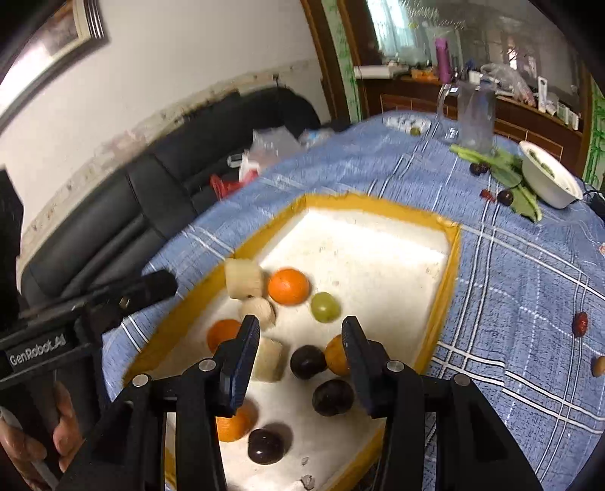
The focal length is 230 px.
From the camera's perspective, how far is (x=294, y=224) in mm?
278

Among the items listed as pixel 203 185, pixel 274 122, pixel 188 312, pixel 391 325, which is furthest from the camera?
pixel 274 122

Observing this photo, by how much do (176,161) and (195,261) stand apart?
0.78m

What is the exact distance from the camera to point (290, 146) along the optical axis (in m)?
0.71

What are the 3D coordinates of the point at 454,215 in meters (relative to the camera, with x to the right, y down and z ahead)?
(0.188, -0.054, 0.230)

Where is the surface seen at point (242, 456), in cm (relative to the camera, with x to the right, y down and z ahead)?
(-4.2, 14.5, 12.3)

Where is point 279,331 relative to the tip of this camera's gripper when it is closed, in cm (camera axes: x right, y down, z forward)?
(-1.8, 2.5, 6.6)

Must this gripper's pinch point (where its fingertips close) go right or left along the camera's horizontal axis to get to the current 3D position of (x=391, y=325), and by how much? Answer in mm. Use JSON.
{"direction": "right", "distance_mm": 74}

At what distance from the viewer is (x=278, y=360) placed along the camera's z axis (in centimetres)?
16.2

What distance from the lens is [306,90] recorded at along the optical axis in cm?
128.1

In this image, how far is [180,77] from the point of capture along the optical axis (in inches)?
30.98

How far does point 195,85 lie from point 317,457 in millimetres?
1404

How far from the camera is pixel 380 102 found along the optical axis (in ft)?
3.21

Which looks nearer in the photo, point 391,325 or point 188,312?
point 391,325

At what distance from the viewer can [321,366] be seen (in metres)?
0.15

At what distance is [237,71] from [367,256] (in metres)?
1.37

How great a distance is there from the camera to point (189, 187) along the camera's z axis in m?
0.86

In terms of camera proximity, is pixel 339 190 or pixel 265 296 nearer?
pixel 265 296

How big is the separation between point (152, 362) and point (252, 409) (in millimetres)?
107

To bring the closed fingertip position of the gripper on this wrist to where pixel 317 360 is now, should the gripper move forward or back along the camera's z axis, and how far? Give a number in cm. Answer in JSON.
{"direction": "forward", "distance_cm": 2.5}

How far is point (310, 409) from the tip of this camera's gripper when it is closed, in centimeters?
7.3

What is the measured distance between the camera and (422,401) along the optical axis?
56mm

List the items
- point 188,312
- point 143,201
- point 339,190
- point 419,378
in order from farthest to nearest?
1. point 143,201
2. point 339,190
3. point 188,312
4. point 419,378

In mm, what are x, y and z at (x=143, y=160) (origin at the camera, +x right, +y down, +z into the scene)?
(-650, -422, 746)

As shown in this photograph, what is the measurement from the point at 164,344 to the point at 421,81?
4.058 ft

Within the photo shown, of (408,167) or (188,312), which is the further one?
(408,167)

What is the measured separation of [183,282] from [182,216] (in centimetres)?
70.1
